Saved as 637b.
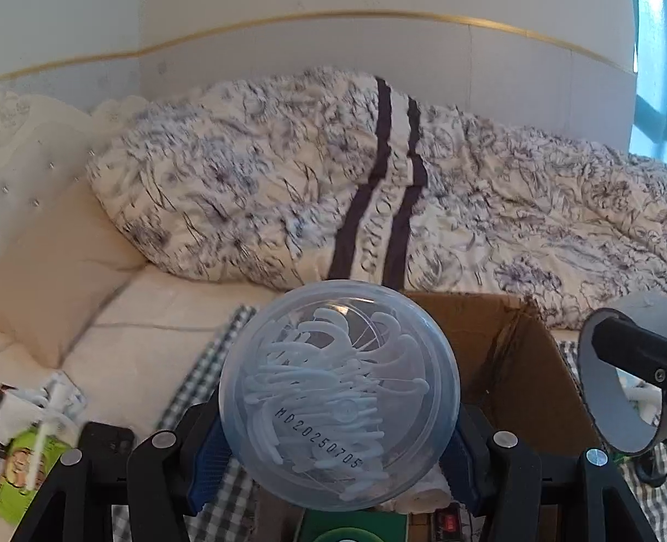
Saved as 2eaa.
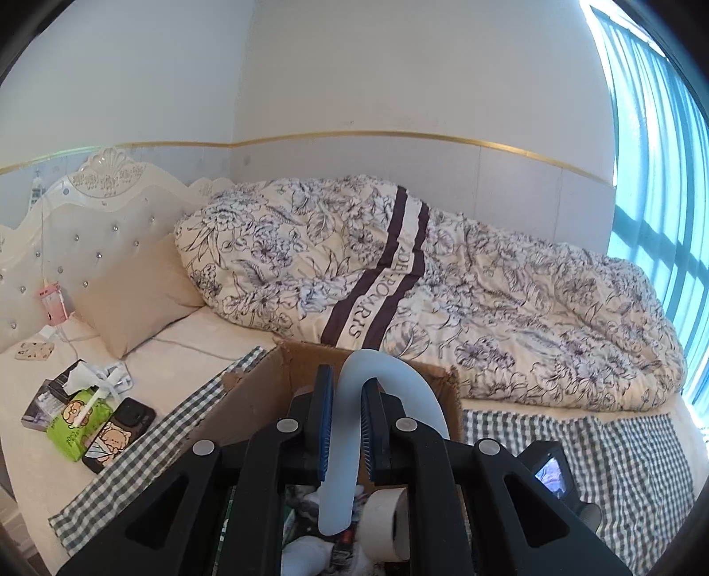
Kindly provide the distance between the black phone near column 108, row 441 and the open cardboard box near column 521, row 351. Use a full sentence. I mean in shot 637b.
The segment joining the black phone near column 108, row 441 and the open cardboard box near column 521, row 351 has a length of 47.0 centimetres.

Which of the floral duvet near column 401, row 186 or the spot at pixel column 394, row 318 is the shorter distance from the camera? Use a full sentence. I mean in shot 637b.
Depth-wise, of the floral duvet near column 401, row 186 and the spot at pixel column 394, row 318, the nearer is the spot at pixel column 394, row 318.

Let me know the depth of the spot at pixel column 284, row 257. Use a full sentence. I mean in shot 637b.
Measured from the camera, the spot at pixel column 284, row 257 is 51.9 centimetres away.

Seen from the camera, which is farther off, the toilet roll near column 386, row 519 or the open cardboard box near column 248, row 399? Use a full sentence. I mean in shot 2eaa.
Depth comparison of the toilet roll near column 386, row 519 and the open cardboard box near column 248, row 399: the farther is the open cardboard box.

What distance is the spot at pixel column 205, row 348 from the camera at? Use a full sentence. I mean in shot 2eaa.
The depth of the spot at pixel column 205, row 348 is 55.2 centimetres.

